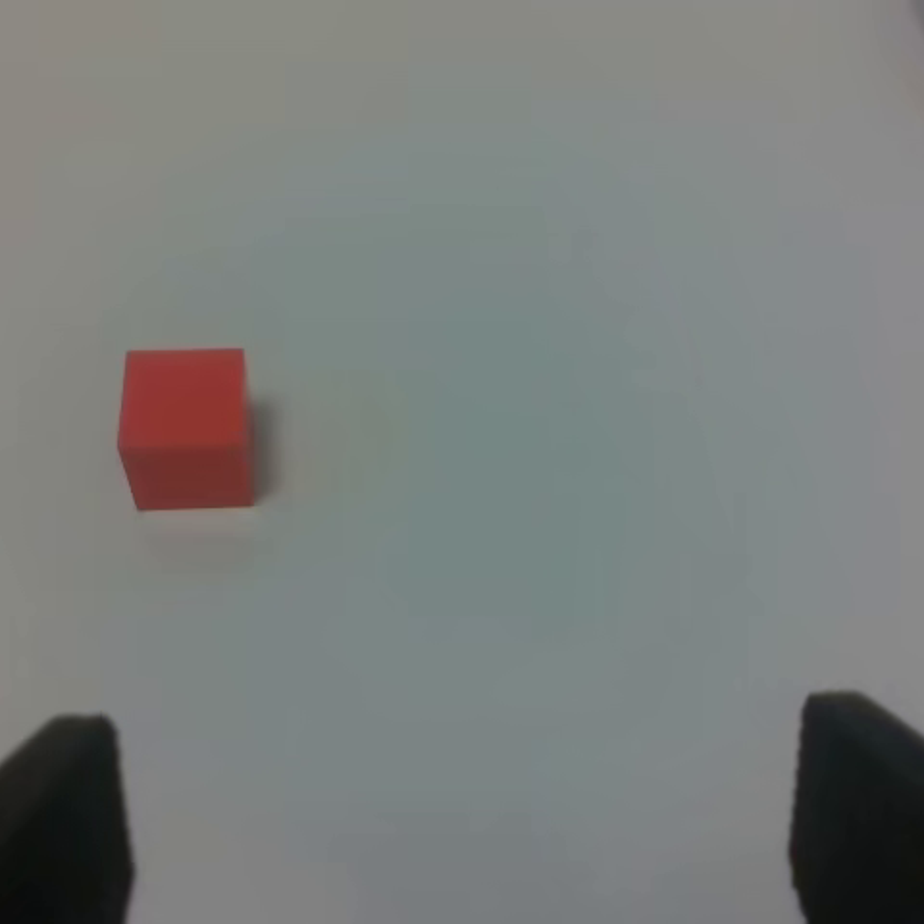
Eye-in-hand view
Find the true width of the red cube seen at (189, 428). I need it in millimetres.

Roughly 43 mm

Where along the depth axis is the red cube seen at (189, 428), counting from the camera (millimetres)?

Roughly 381 mm

